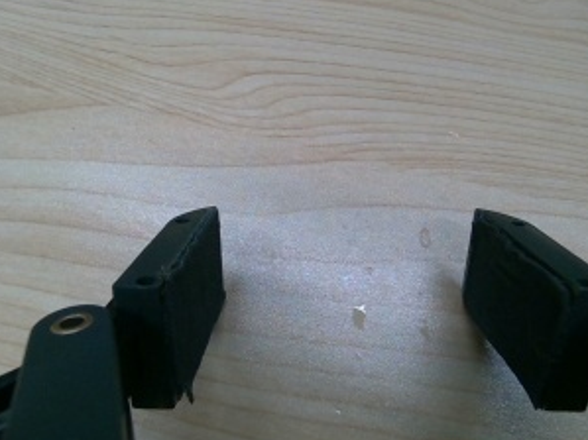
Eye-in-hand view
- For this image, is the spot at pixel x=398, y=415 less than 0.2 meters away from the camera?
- yes
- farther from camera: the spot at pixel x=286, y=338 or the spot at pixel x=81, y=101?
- the spot at pixel x=81, y=101
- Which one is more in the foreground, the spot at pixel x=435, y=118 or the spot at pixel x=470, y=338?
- the spot at pixel x=470, y=338
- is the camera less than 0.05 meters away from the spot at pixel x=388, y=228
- no
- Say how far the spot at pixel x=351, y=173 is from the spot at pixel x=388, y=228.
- about 0.02 meters
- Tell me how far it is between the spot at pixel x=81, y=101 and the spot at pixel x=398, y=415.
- about 0.13 meters
